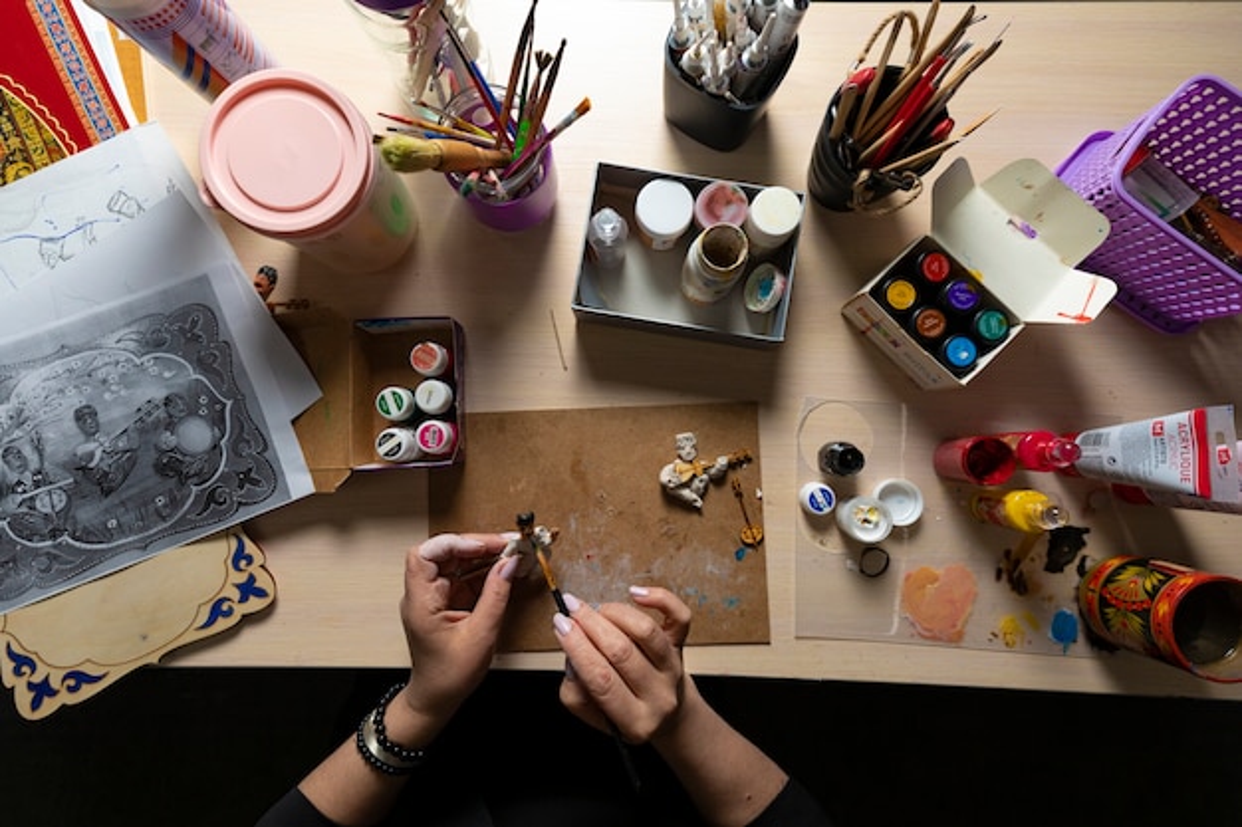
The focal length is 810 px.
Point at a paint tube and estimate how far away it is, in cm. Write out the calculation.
Position in the image: (1167, 453)
Opposite edges: (1084, 453), (1237, 457)
Span in pixels = √((1237 - 1084)² + (457 - 453)²) = 153 px
Real span ≈ 10.9 cm
Depth = focal length · real span / span in pixels = 810 · 10.9 / 153 = 57.7 cm
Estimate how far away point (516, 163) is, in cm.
59.8
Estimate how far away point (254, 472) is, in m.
0.675
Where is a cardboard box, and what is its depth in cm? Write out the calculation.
Position in the image: (1002, 260)
Opposite edges: (877, 346), (1086, 203)
Span in pixels = √((1086 - 877)² + (346 - 203)²) = 253 px
Real span ≈ 19.7 cm
Depth = focal length · real span / span in pixels = 810 · 19.7 / 253 = 63.1 cm
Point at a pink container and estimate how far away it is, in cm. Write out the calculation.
Position in the image: (304, 171)
Opposite edges: (217, 98), (403, 252)
Span in pixels = √((403 - 217)² + (252 - 98)²) = 241 px
Real span ≈ 17.6 cm
Depth = focal length · real span / span in pixels = 810 · 17.6 / 241 = 59.2 cm
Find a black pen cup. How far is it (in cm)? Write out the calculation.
Position in the image: (856, 177)
Opposite edges: (846, 211), (891, 66)
Span in pixels = √((891 - 846)² + (211 - 66)²) = 152 px
Real span ≈ 12.2 cm
Depth = focal length · real span / span in pixels = 810 · 12.2 / 152 = 65.0 cm
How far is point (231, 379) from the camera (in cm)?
68.4
